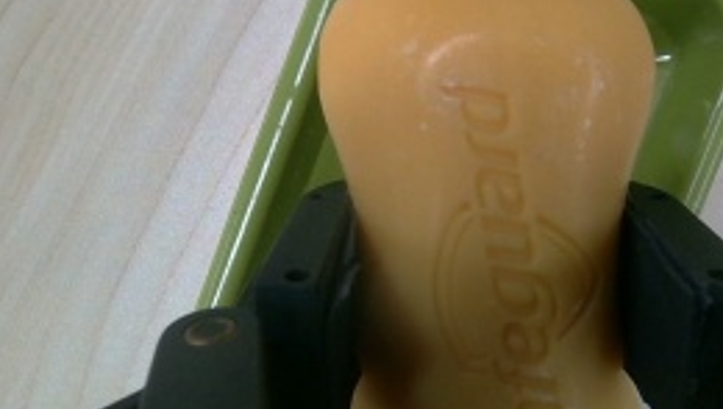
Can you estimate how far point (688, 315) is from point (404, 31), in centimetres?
5.0 centimetres
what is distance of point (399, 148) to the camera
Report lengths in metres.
0.080 metres
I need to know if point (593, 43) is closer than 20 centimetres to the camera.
yes
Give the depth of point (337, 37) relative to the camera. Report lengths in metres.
0.084 metres
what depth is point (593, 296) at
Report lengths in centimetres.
8.3 centimetres
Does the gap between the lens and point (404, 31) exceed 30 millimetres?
yes
